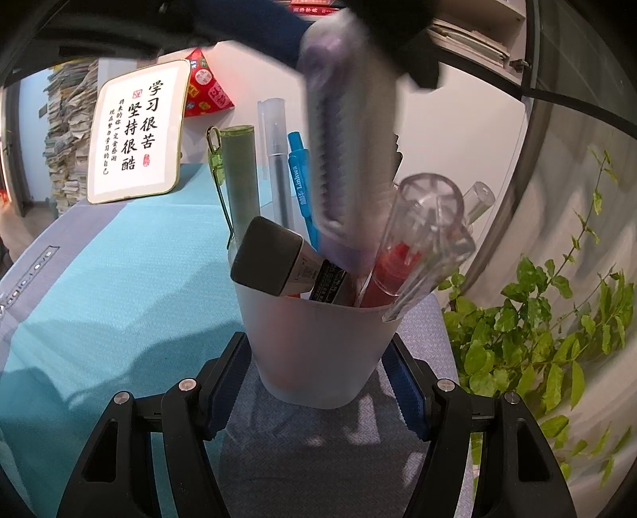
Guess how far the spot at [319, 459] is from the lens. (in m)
Its depth is about 0.104 metres.

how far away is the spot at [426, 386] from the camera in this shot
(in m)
0.074 metres, roughly.

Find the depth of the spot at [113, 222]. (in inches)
9.6 inches.

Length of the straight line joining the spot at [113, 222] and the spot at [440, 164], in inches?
They're about 26.8 inches apart.

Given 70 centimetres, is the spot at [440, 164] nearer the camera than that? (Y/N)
Y

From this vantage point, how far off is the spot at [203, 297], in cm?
It's 18.1 centimetres away.

